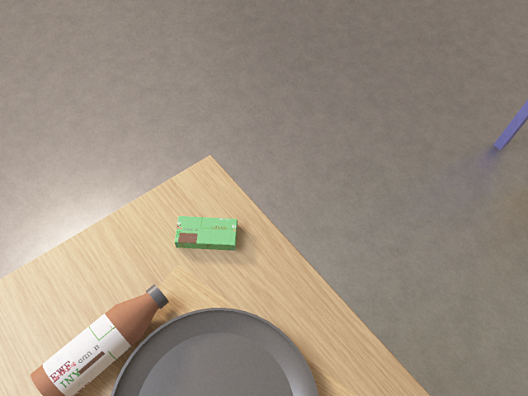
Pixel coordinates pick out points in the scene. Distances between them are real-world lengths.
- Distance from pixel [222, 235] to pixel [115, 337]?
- 189 mm
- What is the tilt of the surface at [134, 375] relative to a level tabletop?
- 31 deg
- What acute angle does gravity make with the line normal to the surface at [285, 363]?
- 26 deg
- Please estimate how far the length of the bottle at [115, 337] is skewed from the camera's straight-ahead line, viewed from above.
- 42 deg
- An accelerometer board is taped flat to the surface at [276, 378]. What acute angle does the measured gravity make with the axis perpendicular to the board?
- 0 deg
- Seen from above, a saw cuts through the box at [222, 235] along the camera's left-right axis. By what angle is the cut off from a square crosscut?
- 89 deg
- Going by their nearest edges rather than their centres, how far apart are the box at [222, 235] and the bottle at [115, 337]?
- 68 mm
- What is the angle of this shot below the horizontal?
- 58 deg
